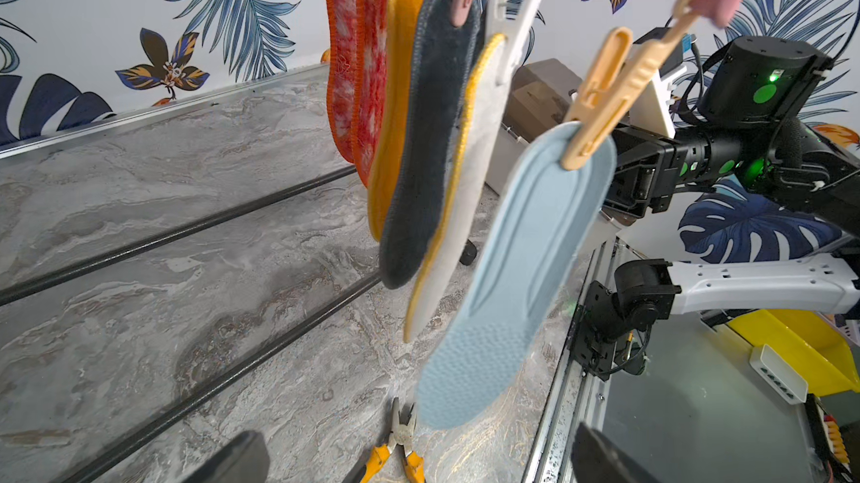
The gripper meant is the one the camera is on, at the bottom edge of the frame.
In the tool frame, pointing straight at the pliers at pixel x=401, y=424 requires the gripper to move down.
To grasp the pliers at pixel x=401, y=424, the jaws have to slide left.
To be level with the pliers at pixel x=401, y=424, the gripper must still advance 21 centimetres.
